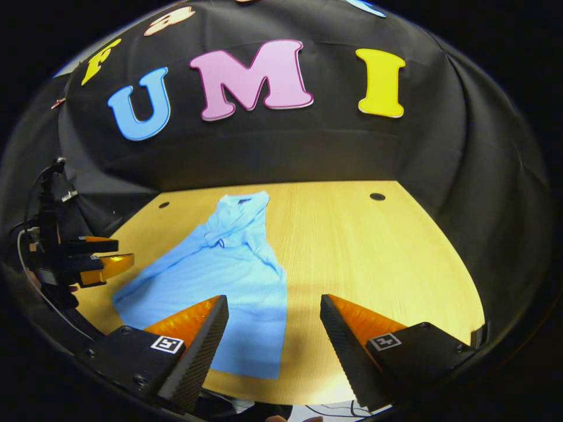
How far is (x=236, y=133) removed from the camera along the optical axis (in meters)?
0.575

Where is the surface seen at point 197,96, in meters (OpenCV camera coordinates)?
(-0.265, -0.431, 0.464)

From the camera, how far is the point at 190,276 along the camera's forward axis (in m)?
0.343

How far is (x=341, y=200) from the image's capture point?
21.47 inches

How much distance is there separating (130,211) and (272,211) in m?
0.737

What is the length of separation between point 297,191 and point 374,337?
577 mm

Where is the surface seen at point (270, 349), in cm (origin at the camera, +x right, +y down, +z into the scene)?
(-1.3, 22.8, 20.3)

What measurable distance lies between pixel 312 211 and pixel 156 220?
1.787ft

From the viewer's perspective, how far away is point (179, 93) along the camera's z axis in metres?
0.447

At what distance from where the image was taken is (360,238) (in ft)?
1.297

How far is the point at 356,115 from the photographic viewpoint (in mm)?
495

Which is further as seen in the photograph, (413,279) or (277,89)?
(277,89)

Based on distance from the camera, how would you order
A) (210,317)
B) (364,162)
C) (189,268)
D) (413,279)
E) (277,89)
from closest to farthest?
1. (210,317)
2. (413,279)
3. (189,268)
4. (277,89)
5. (364,162)

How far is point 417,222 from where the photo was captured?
40.7 centimetres

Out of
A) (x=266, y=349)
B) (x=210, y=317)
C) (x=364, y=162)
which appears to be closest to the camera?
(x=210, y=317)

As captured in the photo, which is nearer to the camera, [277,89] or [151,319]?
[151,319]

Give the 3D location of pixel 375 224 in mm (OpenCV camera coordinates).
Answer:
(234, 36, 429)

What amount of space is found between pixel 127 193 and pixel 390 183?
1.128m

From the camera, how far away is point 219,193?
0.701 m

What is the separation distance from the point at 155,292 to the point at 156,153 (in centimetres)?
60.4

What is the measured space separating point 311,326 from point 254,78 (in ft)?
2.289

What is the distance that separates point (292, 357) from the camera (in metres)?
0.187
